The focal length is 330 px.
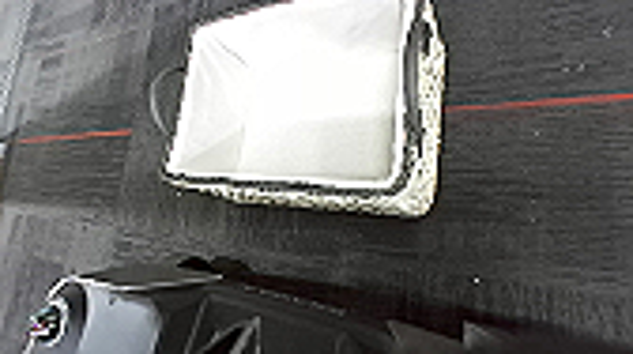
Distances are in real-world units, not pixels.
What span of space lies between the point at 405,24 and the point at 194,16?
25.78 inches

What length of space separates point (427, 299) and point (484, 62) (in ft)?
1.20

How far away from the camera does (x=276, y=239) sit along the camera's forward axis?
607mm

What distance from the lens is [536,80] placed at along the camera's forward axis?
0.46 metres

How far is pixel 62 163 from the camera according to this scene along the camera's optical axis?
3.289 ft

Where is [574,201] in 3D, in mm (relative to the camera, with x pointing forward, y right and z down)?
(414, 339, 27)

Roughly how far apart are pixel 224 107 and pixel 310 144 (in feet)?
0.58

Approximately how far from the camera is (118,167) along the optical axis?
34.19 inches

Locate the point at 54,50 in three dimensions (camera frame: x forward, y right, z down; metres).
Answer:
(1.171, -0.906, -0.464)

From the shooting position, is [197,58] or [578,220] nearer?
[578,220]

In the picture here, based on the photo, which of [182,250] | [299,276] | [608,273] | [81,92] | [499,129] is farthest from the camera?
[81,92]

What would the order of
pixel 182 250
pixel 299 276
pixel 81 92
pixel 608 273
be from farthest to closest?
pixel 81 92, pixel 182 250, pixel 299 276, pixel 608 273

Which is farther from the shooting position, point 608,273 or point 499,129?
point 499,129

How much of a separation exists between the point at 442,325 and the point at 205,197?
50.7 centimetres

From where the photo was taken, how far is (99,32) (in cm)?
104.8

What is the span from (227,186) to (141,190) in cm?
44.6

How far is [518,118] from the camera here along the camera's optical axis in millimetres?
463

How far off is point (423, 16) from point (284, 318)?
0.38 metres

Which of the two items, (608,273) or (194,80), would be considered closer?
(608,273)

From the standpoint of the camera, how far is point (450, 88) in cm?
51.5

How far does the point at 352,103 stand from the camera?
569 millimetres

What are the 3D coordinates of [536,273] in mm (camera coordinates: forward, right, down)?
(417, 293, 119)

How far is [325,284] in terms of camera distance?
0.55 m
